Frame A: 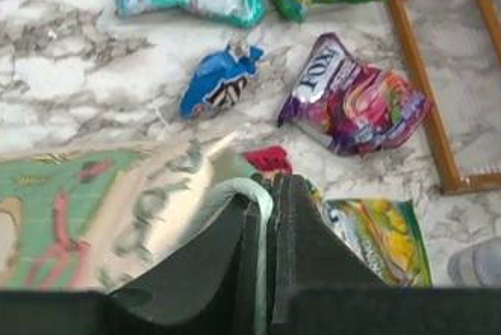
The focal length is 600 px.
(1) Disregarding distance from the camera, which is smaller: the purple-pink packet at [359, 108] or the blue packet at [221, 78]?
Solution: blue packet
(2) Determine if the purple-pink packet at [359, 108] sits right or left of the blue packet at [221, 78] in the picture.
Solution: right
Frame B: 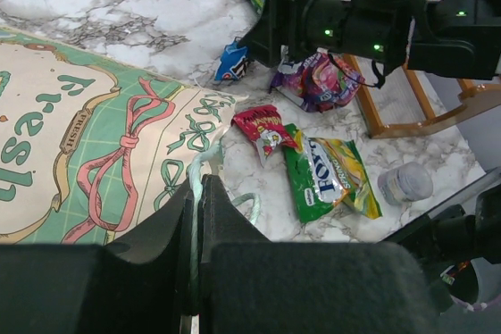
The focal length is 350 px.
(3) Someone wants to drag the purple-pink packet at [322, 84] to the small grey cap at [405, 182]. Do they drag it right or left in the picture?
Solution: right
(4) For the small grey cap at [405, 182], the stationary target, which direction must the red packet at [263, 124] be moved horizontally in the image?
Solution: right
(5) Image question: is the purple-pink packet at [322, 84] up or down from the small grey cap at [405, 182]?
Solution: up
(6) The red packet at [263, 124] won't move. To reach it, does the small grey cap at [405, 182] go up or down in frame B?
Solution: up
